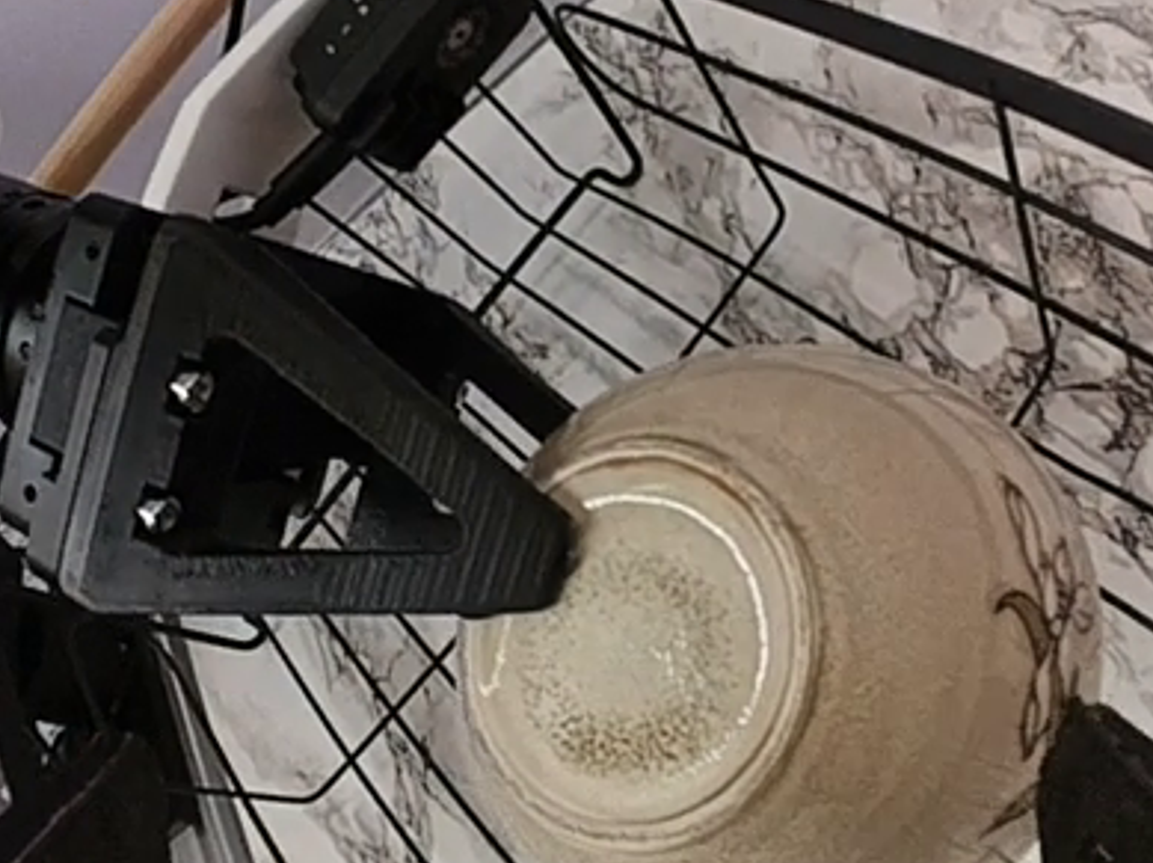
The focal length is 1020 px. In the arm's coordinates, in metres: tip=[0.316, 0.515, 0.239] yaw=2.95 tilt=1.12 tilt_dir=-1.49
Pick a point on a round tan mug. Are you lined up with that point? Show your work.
Round tan mug: at (766, 736)
Spot straight below the gripper: (743, 818)
Error right in the picture ≈ 0.005 m
Error up in the picture ≈ 0.010 m
Picture right, in the arm's axes = (cos(yaw), sin(yaw)) = (cos(2.95), sin(2.95)) = (-0.982, 0.190)
Picture up, in the arm's axes = (-sin(yaw), cos(yaw)) = (-0.190, -0.982)
Move = error right × picture right + error up × picture up = 0.005 × (-0.982, 0.190) + 0.010 × (-0.190, -0.982) = (-0.007, -0.009) m
New position = tip + move = (0.316, 0.515) + (-0.007, -0.009) = (0.309, 0.506) m
Distance to move = √((-0.007)² + (-0.009)²) = 0.011 m
Lined up (within 0.02 m)? 0.011 < 0.02, so yes
